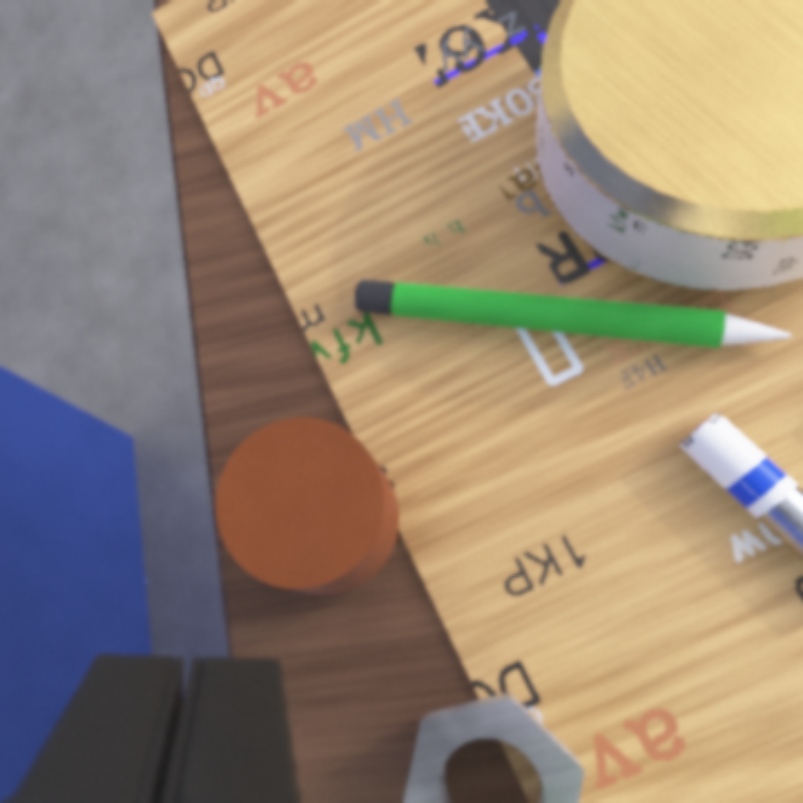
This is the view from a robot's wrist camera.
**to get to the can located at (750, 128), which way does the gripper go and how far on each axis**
4.2 inches right, 3.1 inches up, 3.2 inches forward

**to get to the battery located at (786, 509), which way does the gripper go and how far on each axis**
4.5 inches right, 0.1 inches up, 2.7 inches forward

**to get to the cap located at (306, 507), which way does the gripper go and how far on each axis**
0.7 inches right, 0.0 inches up, 3.0 inches forward

